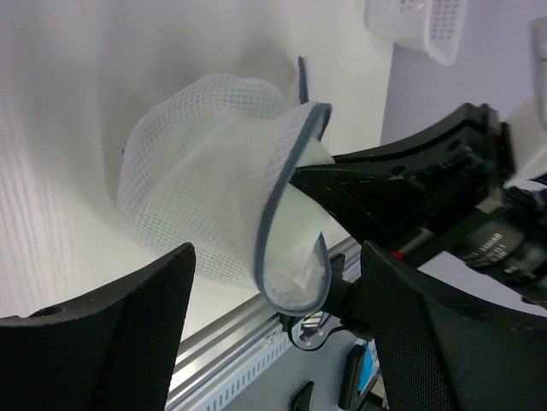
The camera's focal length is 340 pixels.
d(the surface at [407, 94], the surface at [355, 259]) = 370 mm.
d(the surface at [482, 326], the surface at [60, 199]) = 252 mm.
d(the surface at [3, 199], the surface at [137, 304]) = 176 mm.
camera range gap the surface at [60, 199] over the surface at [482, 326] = 168 mm.
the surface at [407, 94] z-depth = 710 mm.
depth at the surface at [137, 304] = 88 mm.
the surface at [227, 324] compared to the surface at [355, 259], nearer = The surface at [227, 324].
